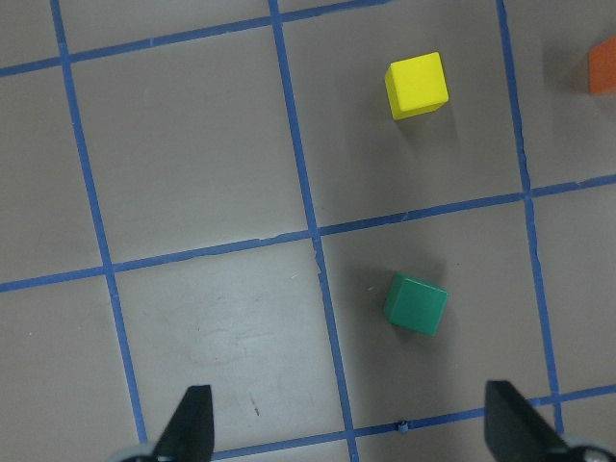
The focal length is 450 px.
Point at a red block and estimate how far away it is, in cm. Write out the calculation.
Pixel: (602, 57)
Edges: (602, 42), (602, 93)
Span in pixels = 93 - 42 = 51 px
True span ≈ 5.2 cm
Depth = focal length * true span / span in pixels = 450 * 5.2 / 51 = 45.9 cm
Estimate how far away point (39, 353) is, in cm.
51.8
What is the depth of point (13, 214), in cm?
50.7
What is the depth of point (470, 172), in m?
0.50
